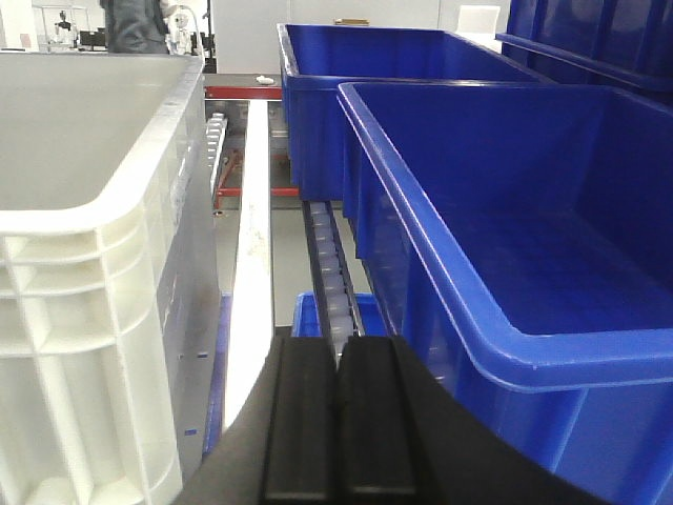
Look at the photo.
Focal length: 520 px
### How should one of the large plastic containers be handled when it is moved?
It should be grasped firmly by its rim on opposite sides and kept level.

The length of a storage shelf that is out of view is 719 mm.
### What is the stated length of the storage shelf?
The stated length of the storage shelf is 719 mm.

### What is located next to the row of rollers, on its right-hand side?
A blue plastic bin is located to the right of the rollers.

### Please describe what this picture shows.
The picture shows a dark gripper in the foreground facing a white plastic bin on the left and blue plastic bins on the right, with a narrow gap containing rollers between them.

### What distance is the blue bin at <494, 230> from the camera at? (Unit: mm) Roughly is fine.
About 643 millimeters

